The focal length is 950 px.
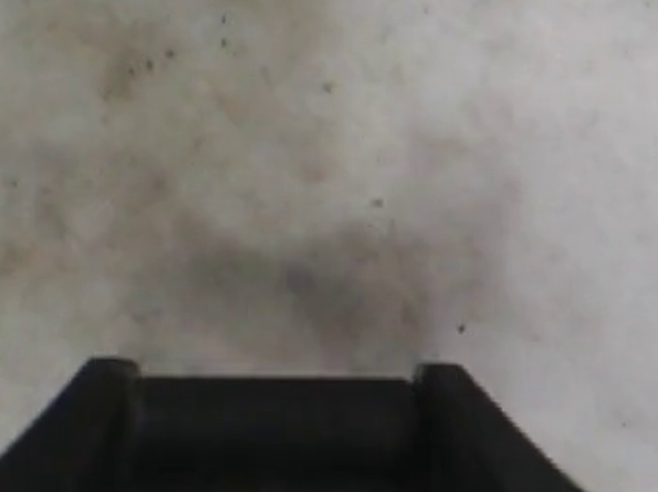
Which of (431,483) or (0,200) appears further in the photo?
(0,200)

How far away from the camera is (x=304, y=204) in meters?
0.14

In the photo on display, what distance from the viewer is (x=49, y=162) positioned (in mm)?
136

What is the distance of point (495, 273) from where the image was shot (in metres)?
0.14

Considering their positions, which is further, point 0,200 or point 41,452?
point 0,200

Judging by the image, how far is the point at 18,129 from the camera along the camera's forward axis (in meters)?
0.14

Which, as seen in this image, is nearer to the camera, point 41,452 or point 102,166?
point 41,452

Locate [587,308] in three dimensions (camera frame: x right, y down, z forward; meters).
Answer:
(0.038, 0.009, 0.147)

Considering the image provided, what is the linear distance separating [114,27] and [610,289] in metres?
0.08

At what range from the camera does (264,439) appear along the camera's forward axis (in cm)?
11.4

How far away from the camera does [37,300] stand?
0.14 metres

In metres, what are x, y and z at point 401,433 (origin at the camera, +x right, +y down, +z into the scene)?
(0.008, 0.022, 0.116)

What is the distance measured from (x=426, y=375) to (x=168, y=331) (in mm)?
48

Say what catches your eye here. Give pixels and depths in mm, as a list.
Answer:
- short black cylindrical sleeve [276, 450]: 114 mm

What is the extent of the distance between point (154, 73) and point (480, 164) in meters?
0.05

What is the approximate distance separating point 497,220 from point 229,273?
0.04 metres

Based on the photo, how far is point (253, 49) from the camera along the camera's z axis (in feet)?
0.44

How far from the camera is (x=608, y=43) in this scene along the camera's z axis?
0.449 feet
